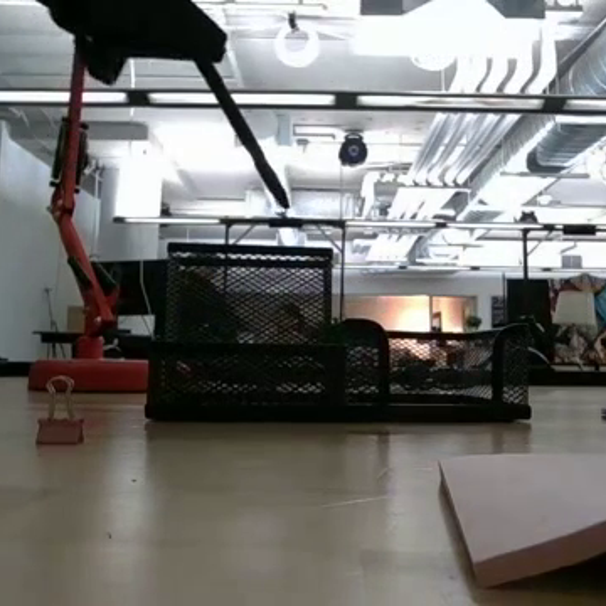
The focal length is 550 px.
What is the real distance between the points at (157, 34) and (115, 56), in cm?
5.0
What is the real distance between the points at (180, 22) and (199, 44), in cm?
1.6
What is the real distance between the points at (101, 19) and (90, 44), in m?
0.081
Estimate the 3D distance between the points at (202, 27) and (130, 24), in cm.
4.2
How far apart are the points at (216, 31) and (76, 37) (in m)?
0.114
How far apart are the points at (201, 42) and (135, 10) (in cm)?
4.0
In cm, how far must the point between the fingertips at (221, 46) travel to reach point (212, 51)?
0.7
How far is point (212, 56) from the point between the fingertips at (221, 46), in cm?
0.9
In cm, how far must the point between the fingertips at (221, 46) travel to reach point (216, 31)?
1.1
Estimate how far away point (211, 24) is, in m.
0.338
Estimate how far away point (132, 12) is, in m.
0.316
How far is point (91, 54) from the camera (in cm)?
38.5
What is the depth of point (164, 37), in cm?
33.4
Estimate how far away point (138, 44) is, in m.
0.348
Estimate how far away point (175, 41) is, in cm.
33.7
